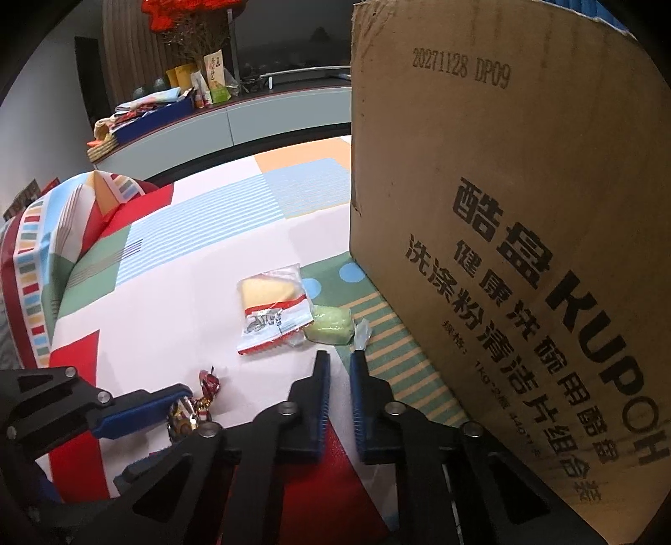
**Question:** What is the depth value of pixel (457, 208)?
**Answer:** I'd say 6.8 cm.

**Question:** Between pixel (371, 406) and pixel (255, 221), what's closest to the camera?
**Answer:** Pixel (371, 406) is closest.

**Question:** distance camera pixel (446, 141)
**Answer:** It's 5.9 cm away.

**Question:** is pixel (162, 276) nearer to camera compared to pixel (275, 419)
**Answer:** No.

**Question:** Is the separation between pixel (467, 227) and the camera under 4 cm?
**Answer:** No.

